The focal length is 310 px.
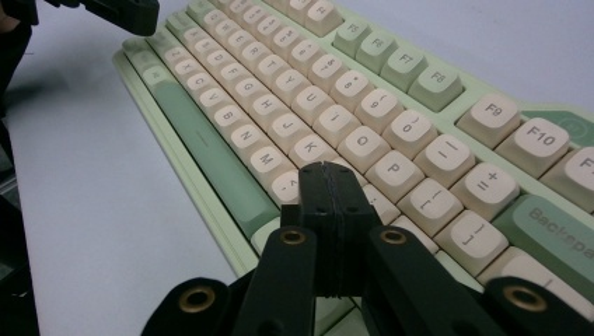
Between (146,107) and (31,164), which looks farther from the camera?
(31,164)

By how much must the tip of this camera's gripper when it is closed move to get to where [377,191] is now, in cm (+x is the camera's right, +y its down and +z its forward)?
(2.5, 0.3, 1.4)

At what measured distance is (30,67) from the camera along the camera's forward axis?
28.4cm

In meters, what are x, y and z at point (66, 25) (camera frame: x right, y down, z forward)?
(-0.241, -0.149, 0.317)

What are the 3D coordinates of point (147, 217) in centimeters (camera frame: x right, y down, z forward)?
(-8.4, 2.8, 17.1)

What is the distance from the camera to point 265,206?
0.132m

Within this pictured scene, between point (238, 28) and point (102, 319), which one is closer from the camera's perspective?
point (102, 319)

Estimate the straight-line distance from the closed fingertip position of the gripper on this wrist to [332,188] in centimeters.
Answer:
2.4

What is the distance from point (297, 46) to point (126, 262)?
15.0cm

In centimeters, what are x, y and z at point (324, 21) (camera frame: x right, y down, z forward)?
(1.7, -8.7, 18.1)

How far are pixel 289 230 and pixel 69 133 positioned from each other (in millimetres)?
227

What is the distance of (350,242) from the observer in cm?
7.5

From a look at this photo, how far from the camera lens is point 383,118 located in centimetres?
13.8

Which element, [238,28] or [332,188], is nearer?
[332,188]

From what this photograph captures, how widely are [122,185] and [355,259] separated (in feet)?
0.546

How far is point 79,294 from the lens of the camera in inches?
6.06

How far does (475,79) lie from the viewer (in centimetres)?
14.5

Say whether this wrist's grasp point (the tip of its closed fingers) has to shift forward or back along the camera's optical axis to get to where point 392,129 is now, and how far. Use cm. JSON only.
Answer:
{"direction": "forward", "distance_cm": 2.1}

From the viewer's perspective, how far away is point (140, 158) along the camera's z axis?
0.646 feet

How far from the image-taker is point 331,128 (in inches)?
5.65

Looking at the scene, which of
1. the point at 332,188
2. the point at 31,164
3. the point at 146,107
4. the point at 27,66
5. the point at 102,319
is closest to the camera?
the point at 332,188

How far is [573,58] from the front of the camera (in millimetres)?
178

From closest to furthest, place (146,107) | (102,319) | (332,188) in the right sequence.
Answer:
(332,188) < (102,319) < (146,107)

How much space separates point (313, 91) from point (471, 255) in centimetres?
10.2

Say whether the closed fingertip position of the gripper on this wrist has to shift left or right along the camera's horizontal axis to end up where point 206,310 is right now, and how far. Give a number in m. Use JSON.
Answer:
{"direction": "left", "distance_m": 0.025}

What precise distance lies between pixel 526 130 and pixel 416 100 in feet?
0.151

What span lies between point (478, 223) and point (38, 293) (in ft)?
0.693
